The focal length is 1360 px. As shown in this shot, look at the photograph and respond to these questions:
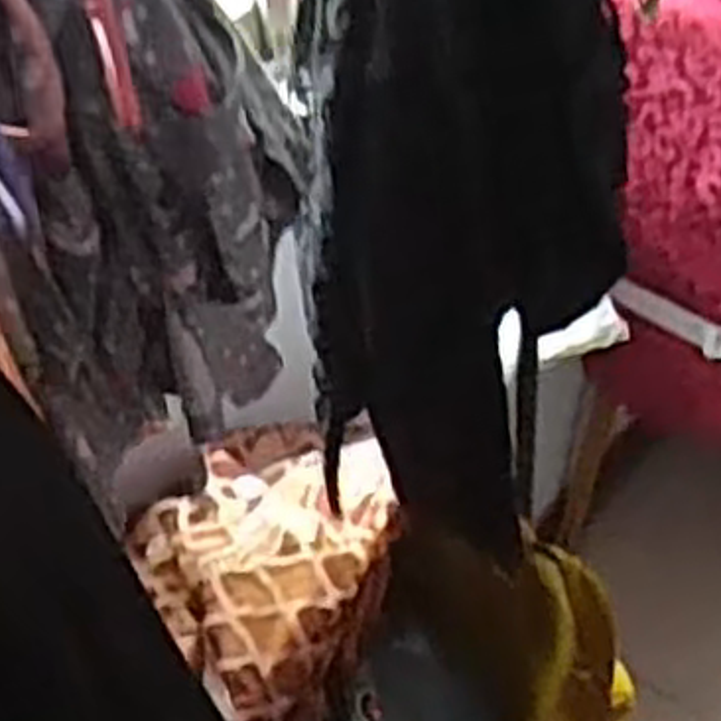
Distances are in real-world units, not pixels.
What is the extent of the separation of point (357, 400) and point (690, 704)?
1102mm

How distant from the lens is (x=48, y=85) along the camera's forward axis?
1.759ft

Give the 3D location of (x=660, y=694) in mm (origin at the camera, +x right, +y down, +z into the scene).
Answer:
(409, 456, 1812)

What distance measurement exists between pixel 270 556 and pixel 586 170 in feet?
1.40

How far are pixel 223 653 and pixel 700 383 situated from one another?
0.78m

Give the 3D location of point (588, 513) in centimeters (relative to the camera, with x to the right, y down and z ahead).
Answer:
(31.0, 20.8, 182.9)

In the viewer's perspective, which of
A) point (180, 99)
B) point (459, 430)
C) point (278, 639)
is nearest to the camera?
point (180, 99)

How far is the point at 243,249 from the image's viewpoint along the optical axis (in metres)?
0.62

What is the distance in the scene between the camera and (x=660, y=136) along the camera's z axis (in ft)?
4.45

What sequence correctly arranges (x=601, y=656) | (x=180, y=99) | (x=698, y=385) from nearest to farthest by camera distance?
1. (x=180, y=99)
2. (x=601, y=656)
3. (x=698, y=385)

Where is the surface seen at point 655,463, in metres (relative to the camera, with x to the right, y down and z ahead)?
(0.383, 0.135, 1.743)

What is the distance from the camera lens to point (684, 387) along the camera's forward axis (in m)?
1.60

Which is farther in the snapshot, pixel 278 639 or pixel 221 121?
pixel 278 639

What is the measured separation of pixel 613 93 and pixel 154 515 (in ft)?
1.76

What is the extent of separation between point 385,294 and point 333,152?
0.285 ft

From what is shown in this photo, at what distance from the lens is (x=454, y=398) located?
0.82 m

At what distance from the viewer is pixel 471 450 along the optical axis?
33.38 inches

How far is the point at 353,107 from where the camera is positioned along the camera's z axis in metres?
0.74

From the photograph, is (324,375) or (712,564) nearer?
(324,375)

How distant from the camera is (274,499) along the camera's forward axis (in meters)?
1.09

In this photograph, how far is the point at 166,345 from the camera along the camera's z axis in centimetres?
69.6

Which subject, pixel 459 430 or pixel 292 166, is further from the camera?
pixel 459 430

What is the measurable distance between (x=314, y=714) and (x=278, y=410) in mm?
321
